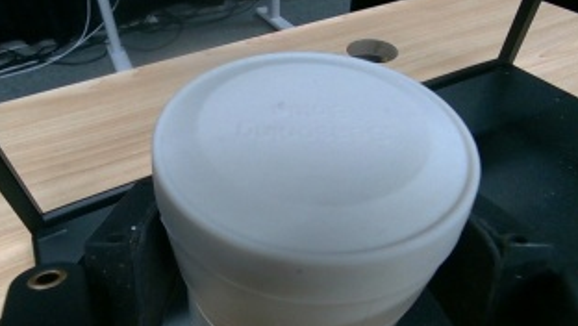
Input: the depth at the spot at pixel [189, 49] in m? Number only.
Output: 1.723
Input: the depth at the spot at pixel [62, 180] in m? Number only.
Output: 0.264
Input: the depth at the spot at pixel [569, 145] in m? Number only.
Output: 0.289
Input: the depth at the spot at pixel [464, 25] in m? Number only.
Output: 0.457
